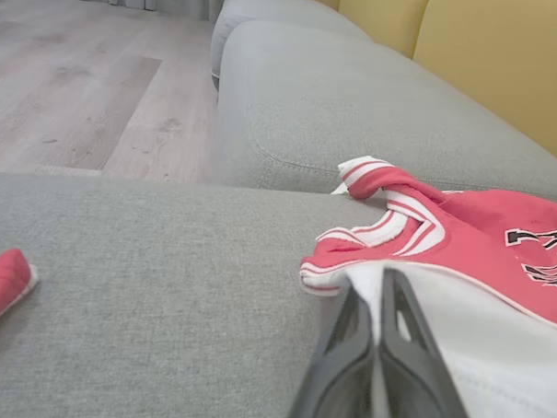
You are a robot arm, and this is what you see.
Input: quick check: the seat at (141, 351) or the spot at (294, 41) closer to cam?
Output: The seat at (141, 351)
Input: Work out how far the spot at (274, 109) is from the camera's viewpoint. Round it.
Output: 26 in
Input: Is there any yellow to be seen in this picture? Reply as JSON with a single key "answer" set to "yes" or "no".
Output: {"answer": "yes"}
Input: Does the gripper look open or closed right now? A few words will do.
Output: It looks closed.
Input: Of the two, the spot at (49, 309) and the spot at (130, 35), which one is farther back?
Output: The spot at (130, 35)
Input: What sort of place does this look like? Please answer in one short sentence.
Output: It looks like an indoor room with an upholstered sofa on a wood-look floor.
